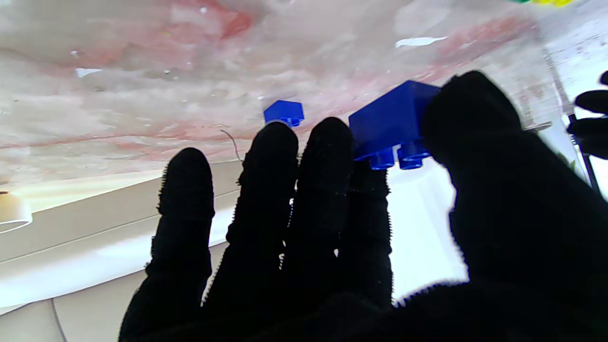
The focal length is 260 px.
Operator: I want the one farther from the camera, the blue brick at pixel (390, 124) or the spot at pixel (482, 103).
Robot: the blue brick at pixel (390, 124)
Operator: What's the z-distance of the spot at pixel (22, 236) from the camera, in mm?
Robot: approx. 380 millimetres
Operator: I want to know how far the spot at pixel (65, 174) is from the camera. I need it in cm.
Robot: approx. 37 centimetres
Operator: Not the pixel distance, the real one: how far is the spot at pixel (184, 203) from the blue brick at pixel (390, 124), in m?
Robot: approx. 0.09 metres
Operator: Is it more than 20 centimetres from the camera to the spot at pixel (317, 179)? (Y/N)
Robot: N
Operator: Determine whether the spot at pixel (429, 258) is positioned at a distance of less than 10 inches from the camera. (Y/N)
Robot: N
